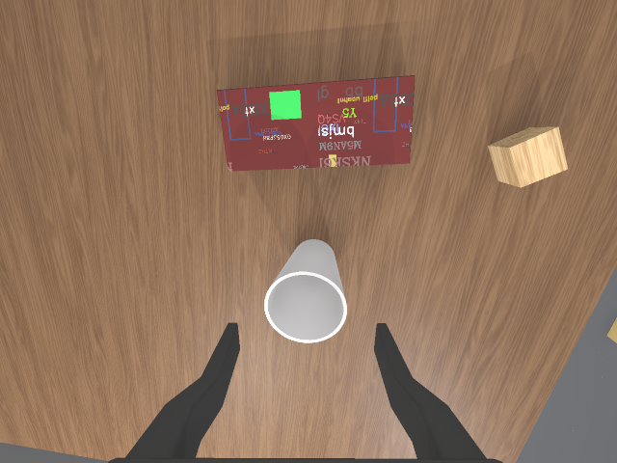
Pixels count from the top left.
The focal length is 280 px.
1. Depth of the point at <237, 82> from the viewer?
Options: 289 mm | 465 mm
289 mm
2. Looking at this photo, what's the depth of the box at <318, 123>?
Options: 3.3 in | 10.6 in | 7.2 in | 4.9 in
10.6 in
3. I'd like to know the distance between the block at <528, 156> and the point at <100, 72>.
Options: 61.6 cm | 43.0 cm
43.0 cm
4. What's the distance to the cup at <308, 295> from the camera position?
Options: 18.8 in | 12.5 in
12.5 in
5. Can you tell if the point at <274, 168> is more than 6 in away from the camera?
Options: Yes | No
Yes
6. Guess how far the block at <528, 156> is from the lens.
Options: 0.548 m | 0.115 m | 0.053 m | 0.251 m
0.251 m
